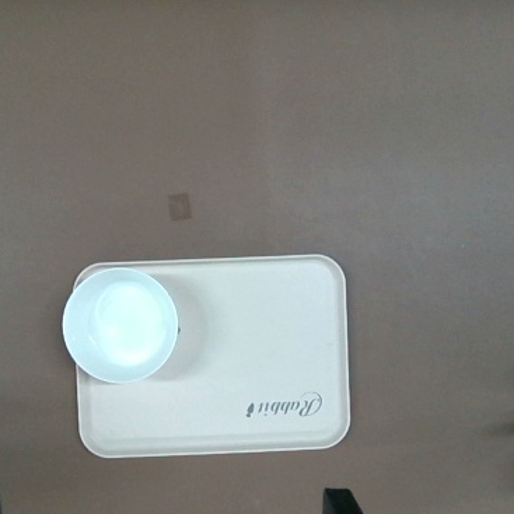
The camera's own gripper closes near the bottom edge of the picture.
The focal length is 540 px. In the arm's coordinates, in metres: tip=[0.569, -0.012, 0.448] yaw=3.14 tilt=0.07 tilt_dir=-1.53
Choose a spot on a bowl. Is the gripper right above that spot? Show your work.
Bowl: at (121, 321)
Where the gripper would land: (192, 342)
Error right in the picture ≈ -0.077 m
Error up in the picture ≈ 0.026 m
Picture right, in the arm's axes = (cos(yaw), sin(yaw)) = (cos(3.14), sin(3.14)) = (-1.000, 0.002)
Picture up, in the arm's axes = (-sin(yaw), cos(yaw)) = (-0.002, -1.000)
Move = error right × picture right + error up × picture up = -0.077 × (-1.000, 0.002) + 0.026 × (-0.002, -1.000) = (0.077, -0.026) m
Goal = tip + move = (0.569, -0.012) + (0.077, -0.026) = (0.646, -0.038) m
Length of the move = √(0.077² + (-0.026)²) = 0.081 m
Lined up (within 0.02 m)? 0.081 ≥ 0.02, so no
